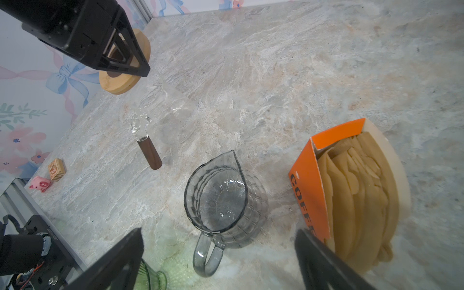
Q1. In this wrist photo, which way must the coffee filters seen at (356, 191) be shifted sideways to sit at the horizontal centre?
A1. left

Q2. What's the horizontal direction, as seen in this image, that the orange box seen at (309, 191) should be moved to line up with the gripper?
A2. left

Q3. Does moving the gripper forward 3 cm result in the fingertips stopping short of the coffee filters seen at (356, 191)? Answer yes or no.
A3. Yes.

